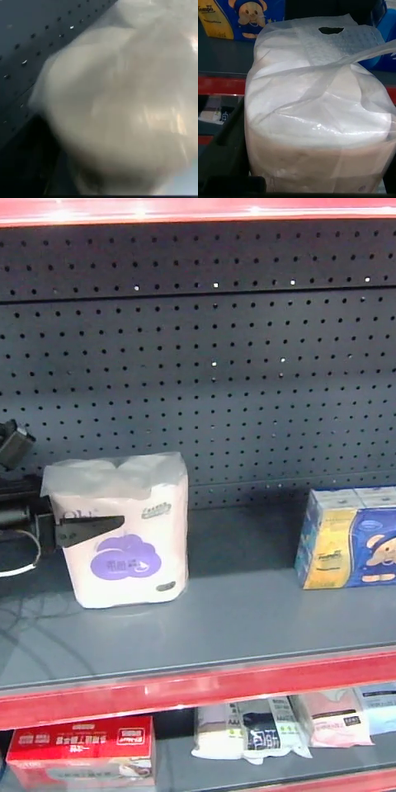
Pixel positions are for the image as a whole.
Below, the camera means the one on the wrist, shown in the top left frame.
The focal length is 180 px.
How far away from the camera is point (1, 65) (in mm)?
220

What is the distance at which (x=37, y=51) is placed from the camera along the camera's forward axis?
259 mm

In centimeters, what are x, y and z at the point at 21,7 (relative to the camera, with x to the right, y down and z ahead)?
(-8.3, -9.9, 21.5)

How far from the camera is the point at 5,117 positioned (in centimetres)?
25.2

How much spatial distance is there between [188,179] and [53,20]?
286 millimetres

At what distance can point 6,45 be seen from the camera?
0.713 ft

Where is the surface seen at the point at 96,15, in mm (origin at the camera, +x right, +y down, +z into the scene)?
(-4, -161, 360)

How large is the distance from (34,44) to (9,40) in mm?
37

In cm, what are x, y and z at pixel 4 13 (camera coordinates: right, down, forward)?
(-9.3, -8.6, 20.1)

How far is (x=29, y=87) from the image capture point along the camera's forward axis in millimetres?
271

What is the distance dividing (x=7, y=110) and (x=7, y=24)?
0.104m

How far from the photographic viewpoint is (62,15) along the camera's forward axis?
0.278 meters

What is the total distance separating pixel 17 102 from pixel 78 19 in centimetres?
16.5

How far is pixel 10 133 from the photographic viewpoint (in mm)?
271

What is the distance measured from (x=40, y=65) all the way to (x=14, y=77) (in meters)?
0.045

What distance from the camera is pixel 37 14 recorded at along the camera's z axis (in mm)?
238

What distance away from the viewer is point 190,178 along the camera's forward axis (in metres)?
0.230
